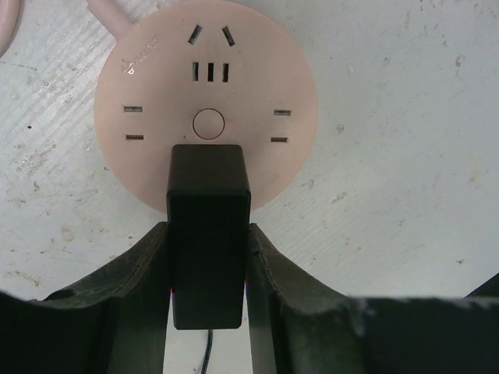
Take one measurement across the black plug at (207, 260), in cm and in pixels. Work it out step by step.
True span ≈ 8.0 cm
Edges: (206, 329), (209, 145)
Span in pixels = √((209 - 206)² + (329 - 145)²) = 184 px
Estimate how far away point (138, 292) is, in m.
0.083
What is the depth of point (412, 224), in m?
0.234
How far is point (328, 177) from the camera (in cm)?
20.8
